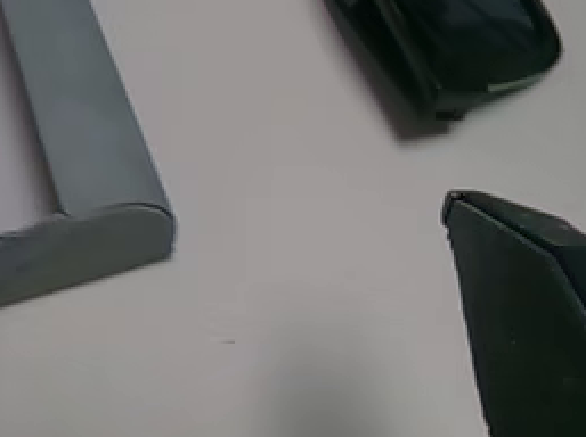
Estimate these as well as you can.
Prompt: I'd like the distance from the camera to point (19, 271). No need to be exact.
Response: Approx. 177 mm

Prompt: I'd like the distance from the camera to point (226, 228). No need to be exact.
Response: Approx. 198 mm

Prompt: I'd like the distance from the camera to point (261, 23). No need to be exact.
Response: Approx. 232 mm

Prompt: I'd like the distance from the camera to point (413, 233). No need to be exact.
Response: Approx. 200 mm

